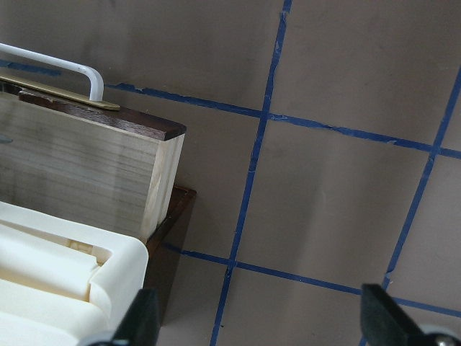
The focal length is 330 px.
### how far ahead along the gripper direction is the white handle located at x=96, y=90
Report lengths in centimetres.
18.0 centimetres

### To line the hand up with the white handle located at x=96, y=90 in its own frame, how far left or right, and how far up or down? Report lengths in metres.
0.145 metres left and 0.124 metres up

